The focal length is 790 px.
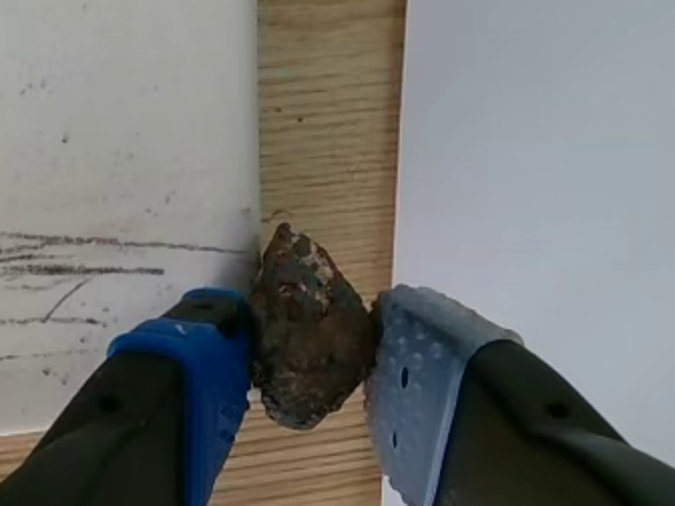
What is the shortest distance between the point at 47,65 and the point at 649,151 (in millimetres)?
95

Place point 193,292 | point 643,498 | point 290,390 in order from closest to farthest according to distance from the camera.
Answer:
point 643,498, point 193,292, point 290,390

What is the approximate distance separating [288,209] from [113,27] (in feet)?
0.130

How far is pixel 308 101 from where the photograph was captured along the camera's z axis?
117mm

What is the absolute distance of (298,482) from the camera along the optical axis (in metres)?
0.144

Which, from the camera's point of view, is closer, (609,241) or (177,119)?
(177,119)

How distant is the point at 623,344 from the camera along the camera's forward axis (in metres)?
0.152

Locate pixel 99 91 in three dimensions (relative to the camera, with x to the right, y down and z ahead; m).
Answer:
(-0.029, -0.020, 0.096)

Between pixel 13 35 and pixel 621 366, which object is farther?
pixel 621 366

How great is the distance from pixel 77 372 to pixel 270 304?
3.5cm

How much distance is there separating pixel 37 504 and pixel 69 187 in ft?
0.131

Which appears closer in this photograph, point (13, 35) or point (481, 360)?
point (13, 35)

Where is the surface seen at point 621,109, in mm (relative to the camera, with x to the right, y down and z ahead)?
(44, -22, 131)

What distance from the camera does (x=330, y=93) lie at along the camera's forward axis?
0.384 feet

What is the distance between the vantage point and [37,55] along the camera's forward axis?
9.2 cm

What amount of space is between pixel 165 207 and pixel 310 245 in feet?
0.116

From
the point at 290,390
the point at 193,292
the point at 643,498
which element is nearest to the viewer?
the point at 643,498

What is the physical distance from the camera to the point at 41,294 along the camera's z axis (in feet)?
0.338

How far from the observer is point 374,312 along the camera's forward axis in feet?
0.460

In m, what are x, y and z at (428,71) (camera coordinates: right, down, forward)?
(0.013, -0.026, 0.120)

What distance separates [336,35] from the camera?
114 mm

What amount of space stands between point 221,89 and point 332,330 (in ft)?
0.157

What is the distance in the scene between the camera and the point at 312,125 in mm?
118
